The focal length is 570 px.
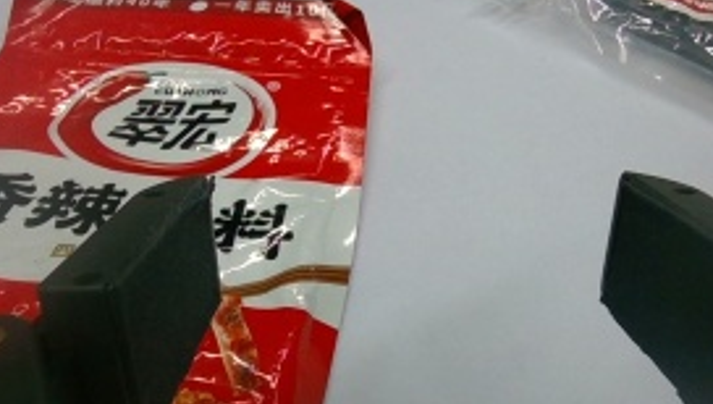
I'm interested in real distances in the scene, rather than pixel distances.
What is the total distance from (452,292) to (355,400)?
4.8 centimetres

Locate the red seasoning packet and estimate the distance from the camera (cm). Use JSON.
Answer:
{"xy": [148, 169], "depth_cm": 20.9}

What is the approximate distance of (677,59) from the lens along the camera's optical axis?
0.26 meters

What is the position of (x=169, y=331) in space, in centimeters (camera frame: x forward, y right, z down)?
(8.6, -2.8, 2.0)

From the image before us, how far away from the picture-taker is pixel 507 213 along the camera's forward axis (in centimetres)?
20.7

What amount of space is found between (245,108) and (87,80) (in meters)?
0.07

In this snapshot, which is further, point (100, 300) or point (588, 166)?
point (588, 166)

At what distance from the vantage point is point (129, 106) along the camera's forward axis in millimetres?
233

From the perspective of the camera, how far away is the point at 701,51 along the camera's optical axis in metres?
0.26

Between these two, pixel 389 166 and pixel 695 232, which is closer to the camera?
pixel 695 232

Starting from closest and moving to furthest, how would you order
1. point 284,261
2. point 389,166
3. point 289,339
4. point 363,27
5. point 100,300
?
1. point 100,300
2. point 289,339
3. point 284,261
4. point 389,166
5. point 363,27

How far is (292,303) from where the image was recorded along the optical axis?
169 millimetres

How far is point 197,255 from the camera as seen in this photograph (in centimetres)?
9.9

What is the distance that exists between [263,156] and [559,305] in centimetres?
11.7

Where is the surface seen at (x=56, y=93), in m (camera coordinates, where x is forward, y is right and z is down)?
(0.234, -0.119, -0.043)

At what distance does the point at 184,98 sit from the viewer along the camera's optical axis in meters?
0.23

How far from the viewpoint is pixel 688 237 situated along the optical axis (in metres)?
0.08

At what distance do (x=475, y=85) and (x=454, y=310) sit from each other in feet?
0.40
